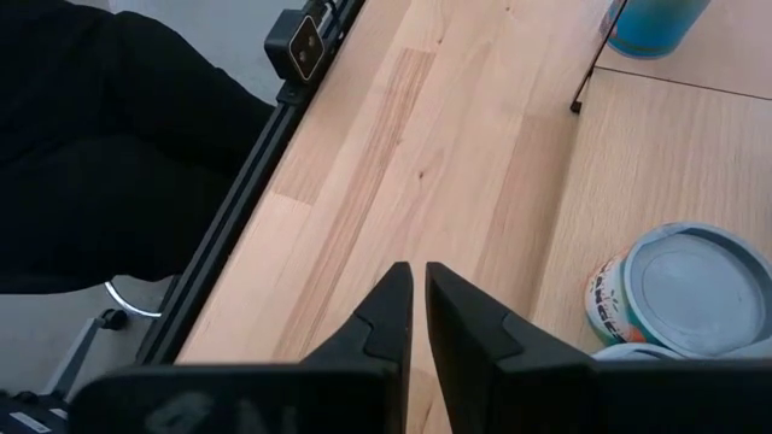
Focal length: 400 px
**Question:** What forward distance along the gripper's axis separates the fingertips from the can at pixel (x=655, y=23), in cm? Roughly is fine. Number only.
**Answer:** 25

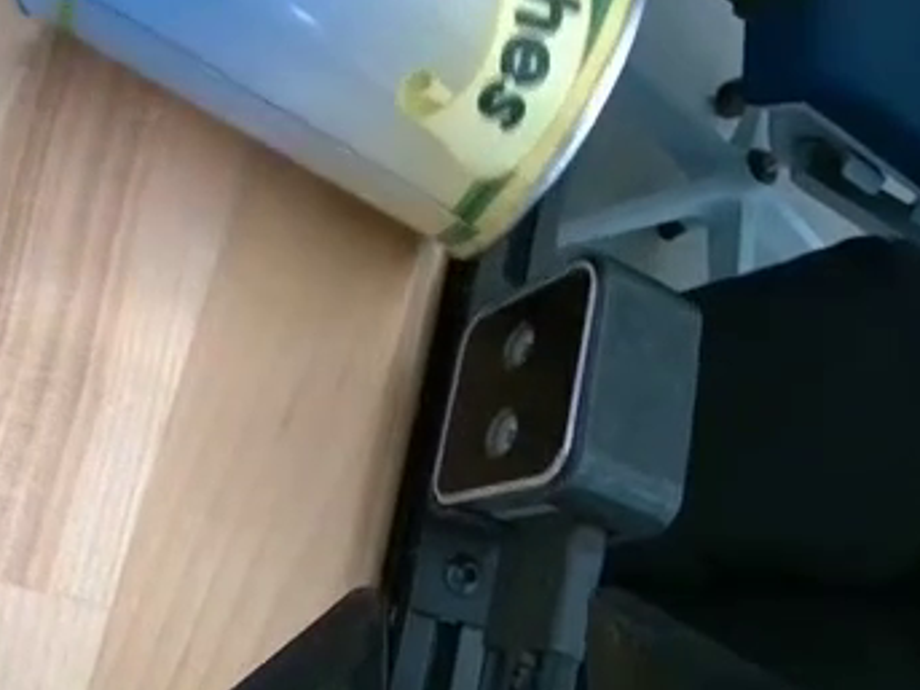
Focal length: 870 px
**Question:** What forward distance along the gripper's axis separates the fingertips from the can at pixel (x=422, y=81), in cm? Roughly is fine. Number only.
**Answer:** 7

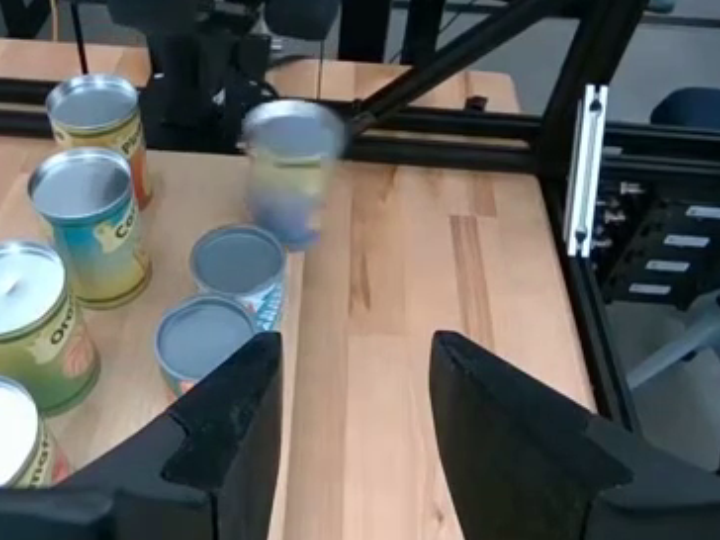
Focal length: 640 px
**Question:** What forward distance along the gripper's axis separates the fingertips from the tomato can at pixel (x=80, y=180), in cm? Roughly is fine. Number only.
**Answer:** 32

